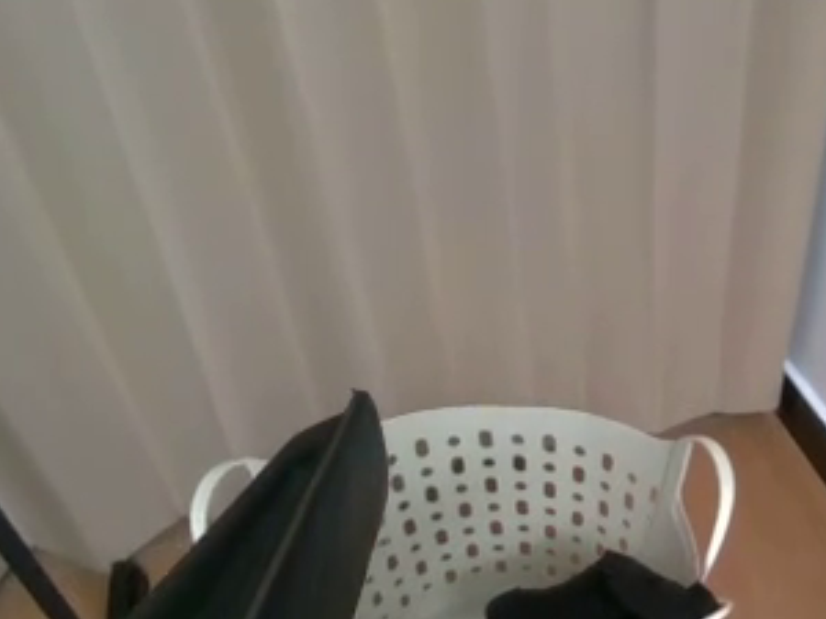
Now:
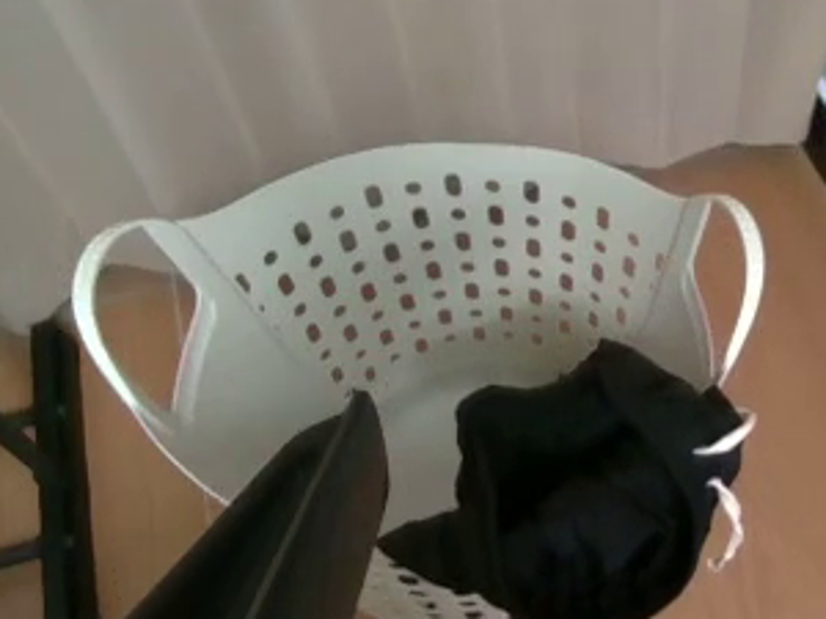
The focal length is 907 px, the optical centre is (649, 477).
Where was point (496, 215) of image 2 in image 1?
[520, 463]
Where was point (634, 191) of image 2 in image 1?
[632, 439]
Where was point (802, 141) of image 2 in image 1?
[775, 409]
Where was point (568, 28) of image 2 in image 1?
[580, 324]
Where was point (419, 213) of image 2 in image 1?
[457, 461]
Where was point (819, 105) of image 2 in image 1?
[786, 381]
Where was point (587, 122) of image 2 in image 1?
[595, 396]
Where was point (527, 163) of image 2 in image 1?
[545, 420]
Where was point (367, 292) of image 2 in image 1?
[408, 527]
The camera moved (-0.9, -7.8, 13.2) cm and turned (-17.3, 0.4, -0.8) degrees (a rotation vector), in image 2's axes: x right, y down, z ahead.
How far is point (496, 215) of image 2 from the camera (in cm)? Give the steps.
Same point in image 1: (520, 463)
Lens distortion: small
With the camera's turn undone = (520, 463) rotated by (17.3, -0.4, 0.8) degrees = (509, 177)
Shift in y = 177 − 215 = -38 px
Pixels from centre = 177 − 477 = -300 px
Depth = (focal length × move down − pixels from centre × move ahead) ÷ shift = (907 × (-7.8) − (-300) × 13.2) ÷ (-38) = (-7074.6 − (-3960)) ÷ (-38) = -3114.6 ÷ (-38) = 82.0 cm
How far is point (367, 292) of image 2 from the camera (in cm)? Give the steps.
Same point in image 1: (408, 527)
Lens distortion: small
With the camera's turn undone = (408, 527) rotated by (17.3, -0.4, 0.8) degrees = (395, 245)
Shift in y = 245 − 292 = -47 px
Pixels from centre = 245 − 477 = -232 px
Depth = (focal length × move down − pixels from centre × move ahead) ÷ shift = (907 × (-7.8) − (-232) × 13.2) ÷ (-47) = (-7074.6 − (-3062.4)) ÷ (-47) = -4012.2 ÷ (-47) = 85.4 cm
